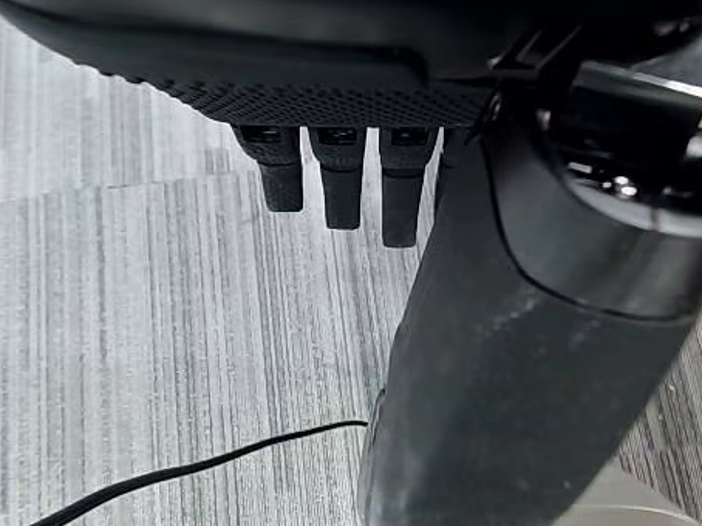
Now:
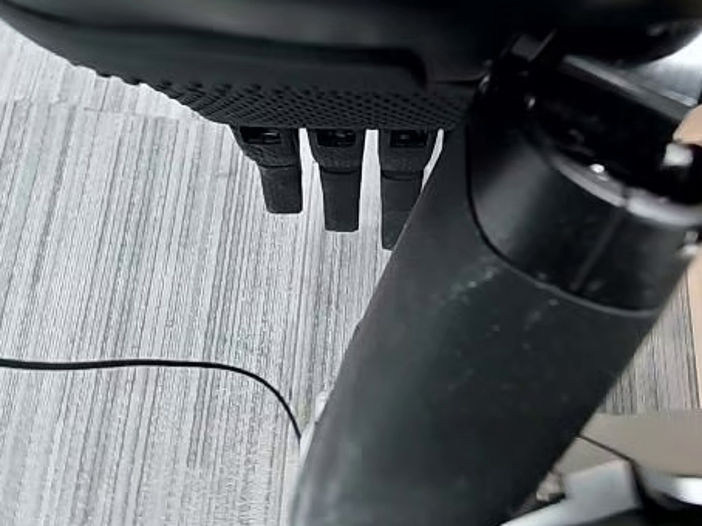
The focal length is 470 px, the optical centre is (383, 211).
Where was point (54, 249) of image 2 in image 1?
[114, 323]
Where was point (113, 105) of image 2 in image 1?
[133, 179]
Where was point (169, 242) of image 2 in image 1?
[213, 294]
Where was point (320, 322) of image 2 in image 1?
[366, 338]
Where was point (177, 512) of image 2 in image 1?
out of view
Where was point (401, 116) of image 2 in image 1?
on the gripper
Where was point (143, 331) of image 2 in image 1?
[209, 380]
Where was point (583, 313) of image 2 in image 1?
on the gripper
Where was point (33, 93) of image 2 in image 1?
[59, 184]
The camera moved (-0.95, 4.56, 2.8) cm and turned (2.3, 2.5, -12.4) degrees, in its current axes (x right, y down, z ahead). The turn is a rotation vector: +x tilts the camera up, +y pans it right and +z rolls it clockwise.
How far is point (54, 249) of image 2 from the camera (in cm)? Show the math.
Match in image 1: (114, 323)
Lens distortion: small
Without the rotation = (114, 323) rotated by (-2.3, -2.5, 12.4) degrees = (63, 281)
Disparity in y = 281 - 249 = 32 px
Pixels from centre = 281 - 211 = 70 px
Depth = (focal length × move down - pixels from centre × move ahead) / disparity = (470 × 4.56 - 70 × 2.8) / 32 = (2143.2 - 196) / 32 = 1947.2 / 32 = 60.9 cm
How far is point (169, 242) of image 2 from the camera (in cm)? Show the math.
Match in image 1: (213, 294)
Lens distortion: small
Without the rotation = (213, 294) rotated by (-2.3, -2.5, 12.4) degrees = (172, 273)
Disparity in y = 273 - 242 = 31 px
Pixels from centre = 273 - 211 = 62 px
Depth = (focal length × move down - pixels from centre × move ahead) / disparity = (470 × 4.56 - 62 × 2.8) / 31 = (2143.2 - 173.6) / 31 = 1969.6 / 31 = 63.5 cm
